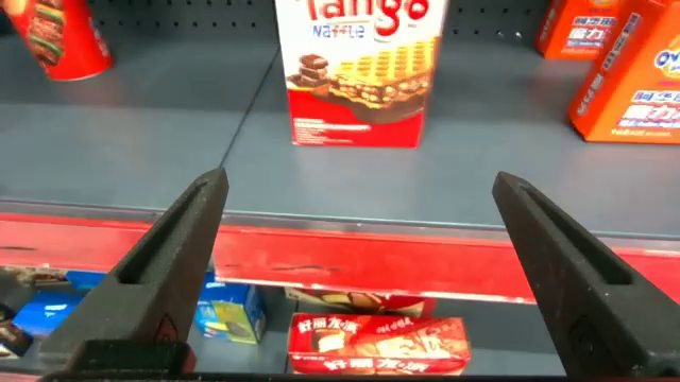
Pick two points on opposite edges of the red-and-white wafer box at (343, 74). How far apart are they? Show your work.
Actual span: about 9.3 cm
Endpoints: (285, 74), (432, 74)
Span in pixels = 432 - 285 = 147 px
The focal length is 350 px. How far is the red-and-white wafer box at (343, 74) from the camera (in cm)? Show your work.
Distance from the camera = focal length * actual span / span in pixels = 350 * 9.3 / 147 = 22.1 cm
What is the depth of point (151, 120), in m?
0.30
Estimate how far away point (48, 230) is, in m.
0.23
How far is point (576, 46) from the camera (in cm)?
35.1
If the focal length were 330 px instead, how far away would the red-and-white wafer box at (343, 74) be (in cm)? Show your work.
Distance from the camera = focal length * actual span / span in pixels = 330 * 9.3 / 147 = 20.9 cm
